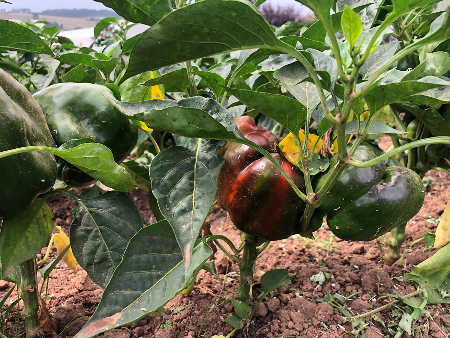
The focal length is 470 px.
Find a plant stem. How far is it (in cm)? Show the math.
Pixel: (247, 267)
Edges: (242, 300), (251, 236)
Span in the image = √((251 − 242)² + (300 − 236)²) = 65 px
True span ≈ 6.2 cm
Depth = focal length × true span ÷ span in the image = 470 × 6.2 ÷ 65 = 44.8 cm
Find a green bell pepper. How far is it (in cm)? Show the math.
Pixel: (371, 198)
Edges: (326, 216), (420, 178)
Span in the image = √((420 − 326)² + (216 − 178)²) = 101 px
True span ≈ 8.2 cm
Depth = focal length × true span ÷ span in the image = 470 × 8.2 ÷ 101 = 38.2 cm
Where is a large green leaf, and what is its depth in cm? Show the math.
Pixel: (185, 116)
Edges: (108, 97), (236, 126)
Span in the image = √((236 − 108)² + (126 − 97)²) = 131 px
True span ≈ 9.2 cm
Depth = focal length × true span ÷ span in the image = 470 × 9.2 ÷ 131 = 33.0 cm
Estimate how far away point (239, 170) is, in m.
0.40
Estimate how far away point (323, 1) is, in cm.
28.0
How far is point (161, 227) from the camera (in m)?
0.35
